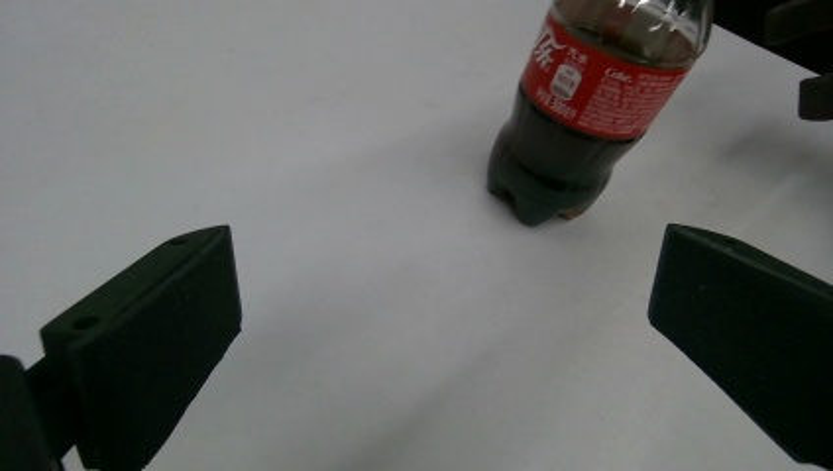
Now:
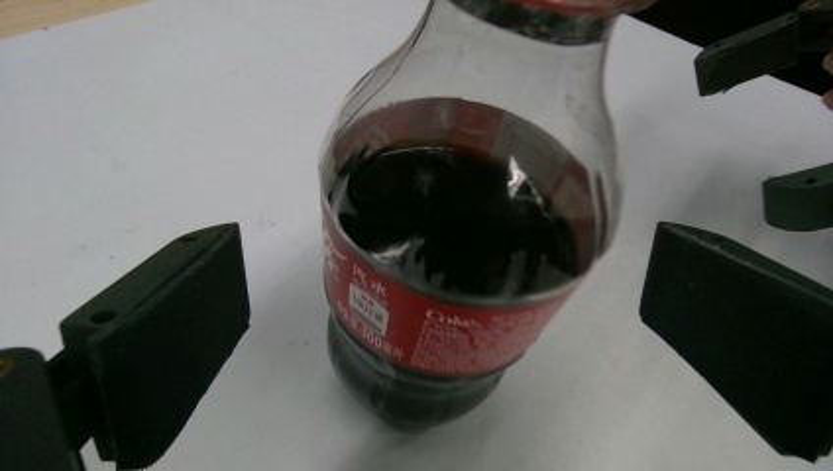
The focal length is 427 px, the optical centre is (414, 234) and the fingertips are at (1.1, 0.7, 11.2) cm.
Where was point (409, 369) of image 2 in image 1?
[574, 130]
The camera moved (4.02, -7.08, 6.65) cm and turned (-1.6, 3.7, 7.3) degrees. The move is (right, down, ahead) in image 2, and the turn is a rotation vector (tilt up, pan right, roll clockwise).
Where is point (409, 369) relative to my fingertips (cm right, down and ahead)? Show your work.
Match in image 1: (574, 130)
Lens distortion: small
With the camera's turn undone = (574, 130) rotated by (1.6, -3.7, -7.3) degrees = (530, 102)
Shift in y = 102 - 369 = -267 px
Pixels from centre = 102 - 234 = -132 px
Depth = (focal length * move down - pixels from centre * move ahead) / shift = (427 * (-7.08) - (-132) * 6.65) / (-267) = (-3023.16 - (-877.8)) / (-267) = -2145.36 / (-267) = 8.0 cm
Right of the camera = (x - centre x) * depth / focal length = (409 - 414) * 8.0 / 427 = -0.1 cm
Down from the camera = (y - centre y) * depth / focal length = (369 - 234) * 8.0 / 427 = 2.5 cm
From the fingertips = (right, down, depth) - fingertips = (-0.1, 2.5, 8.0) - (1.1, 0.7, 11.2) = (-1.2, 1.8, -3.2) cm
Between the fingers? maybe
